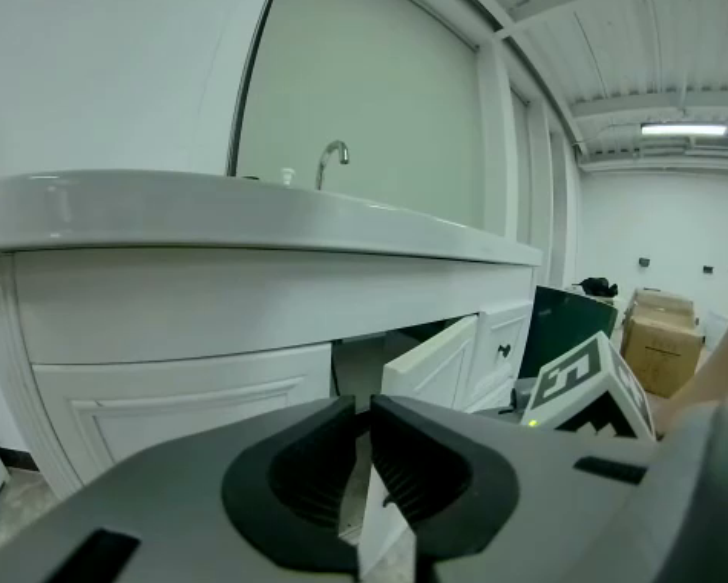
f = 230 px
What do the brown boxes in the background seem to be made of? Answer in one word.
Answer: Cardboard
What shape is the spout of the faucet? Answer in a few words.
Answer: Curved, like a hook.
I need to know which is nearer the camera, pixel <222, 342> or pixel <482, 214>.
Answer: pixel <222, 342>
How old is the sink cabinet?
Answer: Can't tell from the photo.
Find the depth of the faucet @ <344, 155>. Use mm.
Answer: 521
